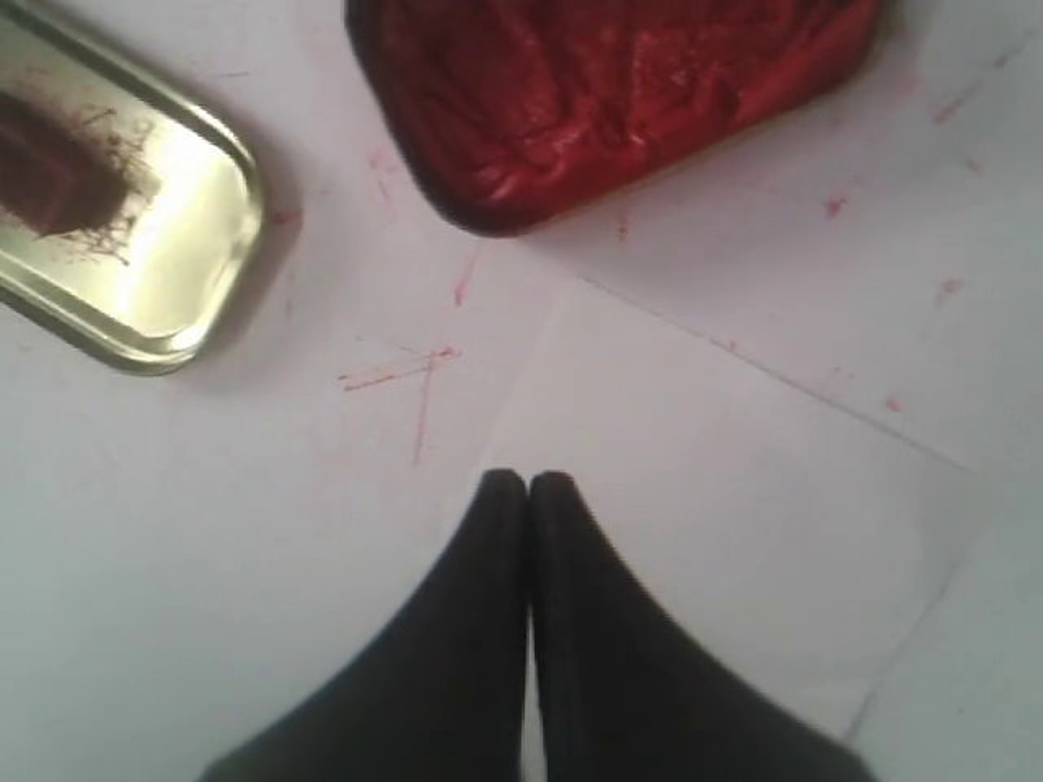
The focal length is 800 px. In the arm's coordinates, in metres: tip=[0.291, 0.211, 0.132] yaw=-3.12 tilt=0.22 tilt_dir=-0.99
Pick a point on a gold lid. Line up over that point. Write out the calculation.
Gold lid: pixel (180, 311)
Where the gripper would land: (566, 401)
Offset right in the image: about -0.121 m
Offset up in the image: about 0.023 m
Image right, in the arm's axes = (cos(yaw), sin(yaw)) = (cos(-3.12), sin(-3.12)) = (-1.000, -0.022)
Image up, in the arm's axes = (-sin(yaw), cos(yaw)) = (0.022, -1.000)
Move = offset right * image right + offset up * image up = -0.121 * (-1.000, -0.022) + 0.023 * (0.022, -1.000) = (0.122, -0.020) m
New position = tip + move = (0.291, 0.211) + (0.122, -0.020) = (0.413, 0.191) m
Length of the move = sqrt(0.122^2 + (-0.020)^2) = 0.124 m
Lined up to begin with (within 0.02 m)? 0.124 >= 0.02, so no
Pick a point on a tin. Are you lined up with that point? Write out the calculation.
Tin: pixel (602, 82)
Where the gripper would land: (566, 401)
Offset right in the image: about 0.007 m
Offset up in the image: about 0.091 m
Image right, in the arm's axes = (cos(yaw), sin(yaw)) = (cos(-3.12), sin(-3.12)) = (-1.000, -0.022)
Image up, in the arm's axes = (-sin(yaw), cos(yaw)) = (0.022, -1.000)
Move = offset right * image right + offset up * image up = 0.007 * (-1.000, -0.022) + 0.091 * (0.022, -1.000) = (-0.005, -0.091) m
New position = tip + move = (0.291, 0.211) + (-0.005, -0.091) = (0.286, 0.120) m
Length of the move = sqrt((-0.005)^2 + (-0.091)^2) = 0.091 m
Lined up (within 0.02 m)? 0.091 >= 0.02, so no
